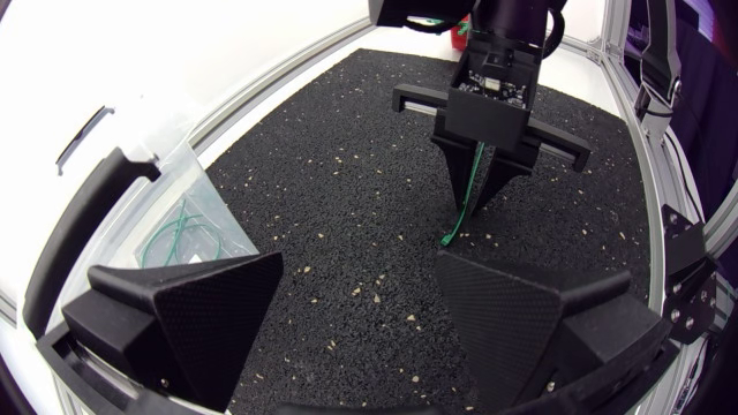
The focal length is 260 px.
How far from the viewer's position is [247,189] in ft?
1.003

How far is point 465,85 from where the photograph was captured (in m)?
0.124

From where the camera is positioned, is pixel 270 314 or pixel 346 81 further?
pixel 346 81

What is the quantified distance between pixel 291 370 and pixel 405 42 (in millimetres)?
669

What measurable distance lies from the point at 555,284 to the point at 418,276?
17.4 centimetres

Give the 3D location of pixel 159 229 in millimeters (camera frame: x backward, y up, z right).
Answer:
(-106, -22, -103)

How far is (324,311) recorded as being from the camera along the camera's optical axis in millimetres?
196

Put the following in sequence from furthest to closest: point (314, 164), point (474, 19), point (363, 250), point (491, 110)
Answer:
point (314, 164) > point (363, 250) > point (474, 19) > point (491, 110)

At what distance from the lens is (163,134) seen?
85 millimetres

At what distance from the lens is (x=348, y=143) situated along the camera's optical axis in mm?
325

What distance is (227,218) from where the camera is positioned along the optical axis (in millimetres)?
153

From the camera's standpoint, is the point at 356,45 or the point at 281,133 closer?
the point at 281,133

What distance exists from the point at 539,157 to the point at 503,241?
0.130 metres

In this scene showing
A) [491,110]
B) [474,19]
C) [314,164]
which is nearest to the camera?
[491,110]

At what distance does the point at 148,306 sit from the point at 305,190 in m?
0.253

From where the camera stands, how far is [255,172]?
1.061 feet

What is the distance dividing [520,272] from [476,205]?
0.580 ft

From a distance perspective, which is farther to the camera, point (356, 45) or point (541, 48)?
point (356, 45)

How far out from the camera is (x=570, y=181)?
225 millimetres

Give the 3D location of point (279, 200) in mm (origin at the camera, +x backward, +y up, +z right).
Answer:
(-284, -13, -88)

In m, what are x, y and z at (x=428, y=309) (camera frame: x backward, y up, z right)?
(-0.183, -0.095, 0.055)

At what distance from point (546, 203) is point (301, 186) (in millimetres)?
267

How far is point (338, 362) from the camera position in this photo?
0.167 meters
